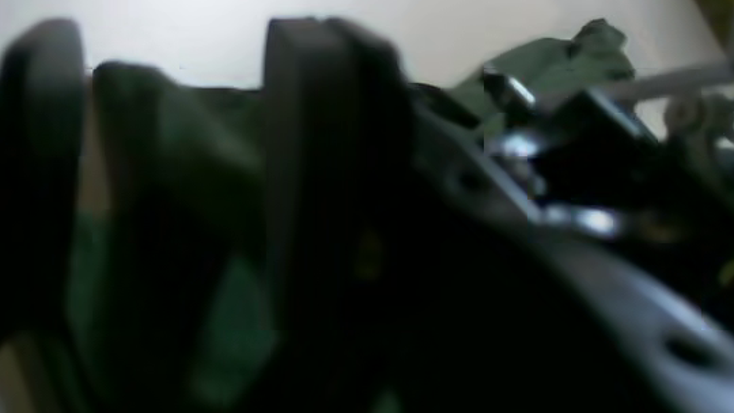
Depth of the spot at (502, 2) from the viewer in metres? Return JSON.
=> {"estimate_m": 0.596}
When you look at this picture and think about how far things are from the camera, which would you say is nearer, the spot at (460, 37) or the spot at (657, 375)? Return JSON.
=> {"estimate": "spot at (657, 375)"}
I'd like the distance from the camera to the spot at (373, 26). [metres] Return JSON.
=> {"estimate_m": 0.424}
